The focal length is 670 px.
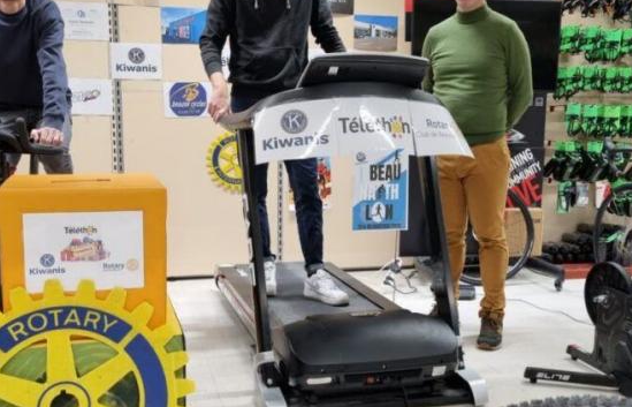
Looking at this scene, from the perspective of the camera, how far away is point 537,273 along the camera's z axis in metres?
4.69

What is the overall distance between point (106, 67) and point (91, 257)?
2.86 m

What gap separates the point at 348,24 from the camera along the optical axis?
448cm

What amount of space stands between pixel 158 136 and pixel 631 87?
336cm

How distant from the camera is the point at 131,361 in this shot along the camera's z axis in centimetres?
160

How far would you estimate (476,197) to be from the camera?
305 centimetres

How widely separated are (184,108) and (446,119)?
250cm

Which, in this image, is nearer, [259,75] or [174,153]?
[259,75]

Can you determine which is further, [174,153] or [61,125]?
[174,153]

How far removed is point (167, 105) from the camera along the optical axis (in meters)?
4.34

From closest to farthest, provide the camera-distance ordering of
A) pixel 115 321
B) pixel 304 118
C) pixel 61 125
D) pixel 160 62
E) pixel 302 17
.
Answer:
pixel 115 321 < pixel 304 118 < pixel 61 125 < pixel 302 17 < pixel 160 62

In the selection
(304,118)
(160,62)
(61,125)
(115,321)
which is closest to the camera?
(115,321)

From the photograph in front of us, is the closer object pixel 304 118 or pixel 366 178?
pixel 304 118

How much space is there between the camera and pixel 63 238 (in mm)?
1626

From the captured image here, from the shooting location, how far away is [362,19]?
4.50 meters

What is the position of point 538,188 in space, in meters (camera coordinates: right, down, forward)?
(1.56, -0.11, 4.66)

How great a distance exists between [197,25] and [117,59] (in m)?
0.54

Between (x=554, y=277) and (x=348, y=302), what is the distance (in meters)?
1.99

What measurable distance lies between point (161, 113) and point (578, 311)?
111 inches

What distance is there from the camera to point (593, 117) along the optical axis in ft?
15.7

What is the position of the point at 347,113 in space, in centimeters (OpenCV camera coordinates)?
(10, -28, 211)

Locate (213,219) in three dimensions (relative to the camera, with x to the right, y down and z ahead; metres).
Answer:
(-0.69, 0.11, 4.51)

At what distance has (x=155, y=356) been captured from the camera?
1.62 m
